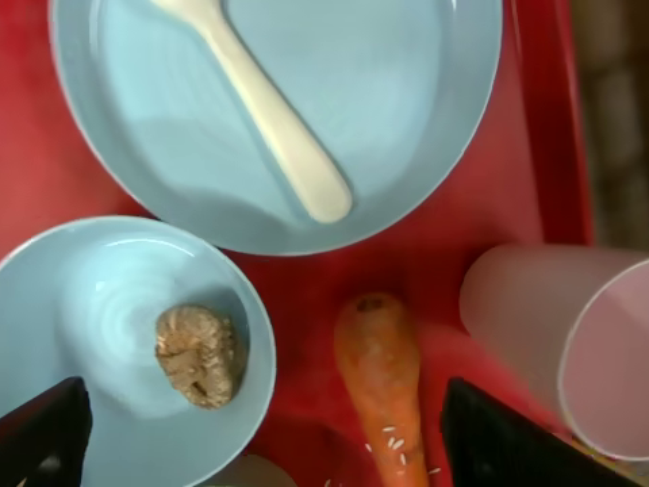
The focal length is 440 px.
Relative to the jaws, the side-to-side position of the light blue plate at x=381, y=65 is 5 centimeters right.
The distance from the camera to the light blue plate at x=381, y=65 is 20 centimeters.
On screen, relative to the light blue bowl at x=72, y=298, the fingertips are lower.
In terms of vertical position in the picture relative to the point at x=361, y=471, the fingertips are further up.
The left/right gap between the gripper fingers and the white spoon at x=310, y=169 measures 2 centimeters right.
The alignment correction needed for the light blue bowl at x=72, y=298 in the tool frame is 9 centimeters left and 4 centimeters down.
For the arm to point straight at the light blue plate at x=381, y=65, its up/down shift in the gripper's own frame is 6 centimeters up.
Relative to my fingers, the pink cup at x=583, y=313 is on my right.
